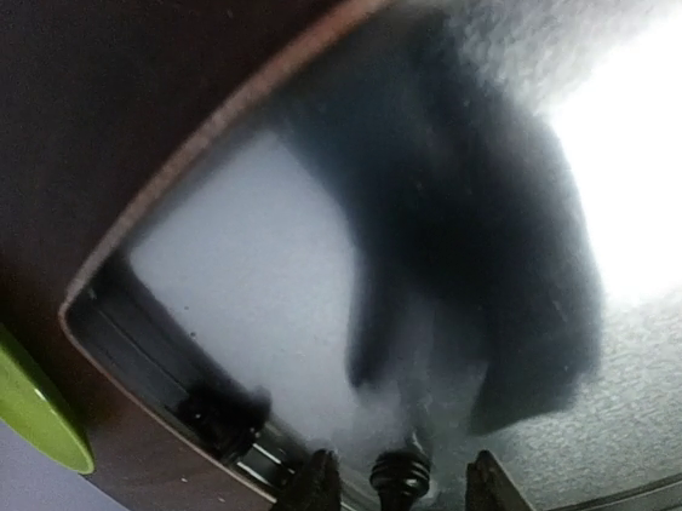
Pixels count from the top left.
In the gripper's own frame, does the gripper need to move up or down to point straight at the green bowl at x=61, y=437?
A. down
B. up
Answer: A
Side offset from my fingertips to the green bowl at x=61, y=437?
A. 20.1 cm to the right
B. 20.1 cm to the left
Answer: B
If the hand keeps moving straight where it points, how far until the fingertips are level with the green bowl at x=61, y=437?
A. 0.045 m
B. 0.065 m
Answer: A
